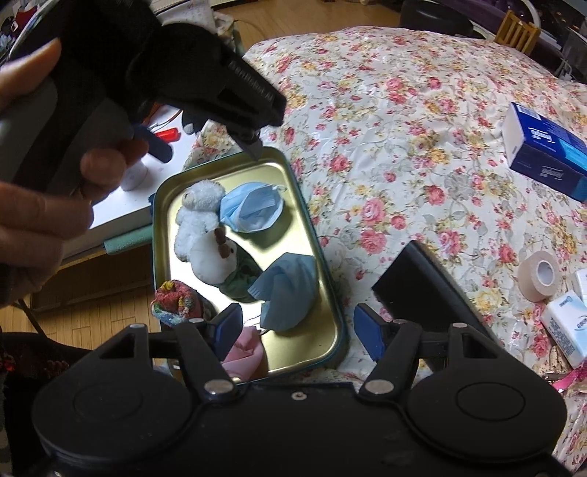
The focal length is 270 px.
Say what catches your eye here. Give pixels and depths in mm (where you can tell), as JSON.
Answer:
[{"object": "white plush bear", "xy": [198, 212], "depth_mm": 327}, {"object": "tape roll", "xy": [539, 271]}, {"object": "blue box", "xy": [542, 150]}, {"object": "blue face mask", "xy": [253, 205], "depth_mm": 302}, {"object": "multicoloured knit ball", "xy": [176, 300], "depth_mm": 249}, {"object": "gold metal tray", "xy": [326, 304], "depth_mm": 284}]

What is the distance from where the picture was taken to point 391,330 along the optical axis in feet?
0.309

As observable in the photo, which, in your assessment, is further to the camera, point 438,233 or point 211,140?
point 211,140

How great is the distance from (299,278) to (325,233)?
0.059 metres

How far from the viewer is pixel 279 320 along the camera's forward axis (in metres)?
0.256

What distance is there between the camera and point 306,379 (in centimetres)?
25.5

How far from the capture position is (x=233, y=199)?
315mm

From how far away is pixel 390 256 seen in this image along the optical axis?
0.799 feet

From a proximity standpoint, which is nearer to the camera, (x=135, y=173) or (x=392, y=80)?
(x=392, y=80)

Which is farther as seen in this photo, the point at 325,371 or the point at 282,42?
the point at 282,42

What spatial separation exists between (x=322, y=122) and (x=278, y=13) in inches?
73.81

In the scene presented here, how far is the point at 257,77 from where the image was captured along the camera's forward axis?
111mm

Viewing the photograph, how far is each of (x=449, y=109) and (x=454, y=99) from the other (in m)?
0.030

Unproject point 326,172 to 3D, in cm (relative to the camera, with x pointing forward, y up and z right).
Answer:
(30.2, 7.9, 2.8)

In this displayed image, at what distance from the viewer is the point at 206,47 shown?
88 millimetres

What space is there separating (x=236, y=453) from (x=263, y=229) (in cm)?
30.3

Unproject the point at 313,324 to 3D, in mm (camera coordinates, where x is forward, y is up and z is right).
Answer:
(276, -85, 13)

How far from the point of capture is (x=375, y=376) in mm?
60
